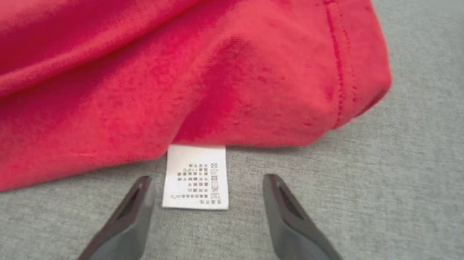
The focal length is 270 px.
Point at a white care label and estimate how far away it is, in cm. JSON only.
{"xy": [195, 177], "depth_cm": 11.5}
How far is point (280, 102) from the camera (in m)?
0.104
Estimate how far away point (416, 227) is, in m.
0.103
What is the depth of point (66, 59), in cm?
9.9
